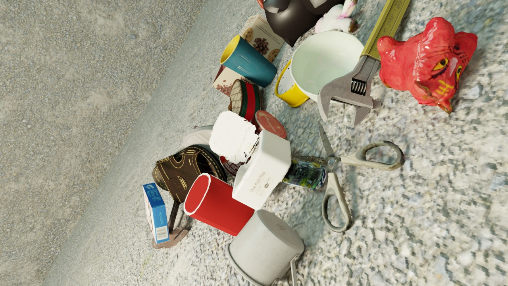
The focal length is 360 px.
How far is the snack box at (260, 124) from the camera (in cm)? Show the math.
Edge pixels: (220, 162), (278, 120)
Real size: about 13.5 cm
Size in pixels = sqrt((278 - 220)^2 + (162 - 120)^2) = 72 px
Distance = focal length * real size / size in pixels = 360 * 13.5 / 72 = 67.5 cm
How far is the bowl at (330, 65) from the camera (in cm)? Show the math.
Edge pixels: (297, 85), (354, 35)
Real size: about 11.9 cm
Size in pixels = sqrt((354 - 297)^2 + (85 - 35)^2) = 76 px
Distance = focal length * real size / size in pixels = 360 * 11.9 / 76 = 56.4 cm
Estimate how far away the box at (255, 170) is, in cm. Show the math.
Edge pixels: (209, 139), (283, 178)
Real size: about 14.2 cm
Size in pixels = sqrt((283 - 209)^2 + (178 - 139)^2) = 84 px
Distance = focal length * real size / size in pixels = 360 * 14.2 / 84 = 60.9 cm
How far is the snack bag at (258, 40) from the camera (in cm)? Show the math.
Edge pixels: (267, 21), (223, 93)
Real size: about 21.7 cm
Size in pixels = sqrt((267 - 223)^2 + (93 - 21)^2) = 84 px
Distance = focal length * real size / size in pixels = 360 * 21.7 / 84 = 93.0 cm
